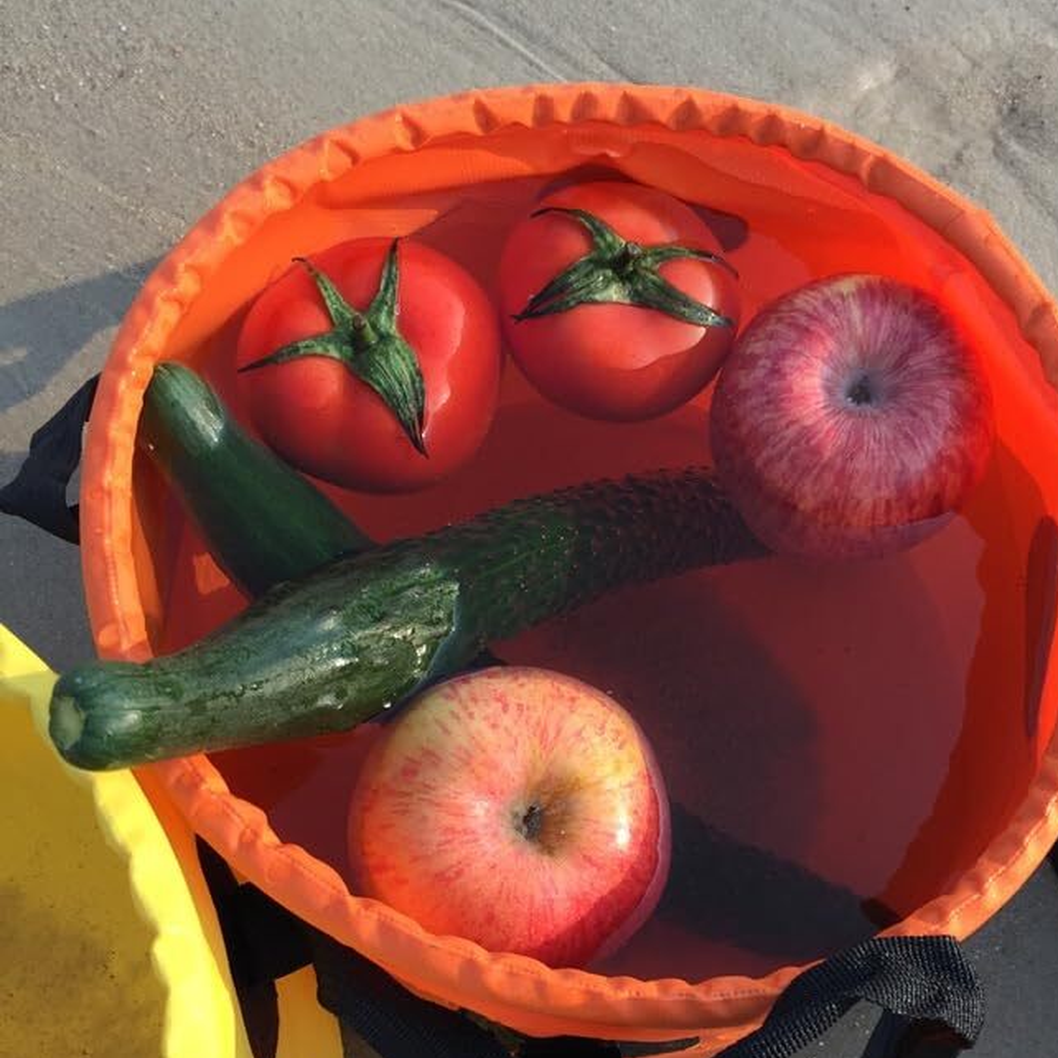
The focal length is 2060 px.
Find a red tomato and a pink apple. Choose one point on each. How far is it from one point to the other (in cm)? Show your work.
Red tomato: at (337, 389), depth ≈ 55.2 cm
Pink apple: at (516, 816), depth ≈ 50.7 cm
Difference in the image plane ≈ 12.0 cm
Depth difference = 55.2 − 50.7 = 4.5 cm
Total distance = √(difference in the image plane² + depth difference²) = √(12.0² + 4.5²) = 12.8 cm
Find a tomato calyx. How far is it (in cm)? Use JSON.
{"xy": [622, 277], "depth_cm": 55.7}
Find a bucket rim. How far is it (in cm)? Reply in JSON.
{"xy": [526, 973], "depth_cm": 44.9}
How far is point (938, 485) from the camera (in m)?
0.55
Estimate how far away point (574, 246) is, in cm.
55.9
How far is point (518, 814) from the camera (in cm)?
50.7
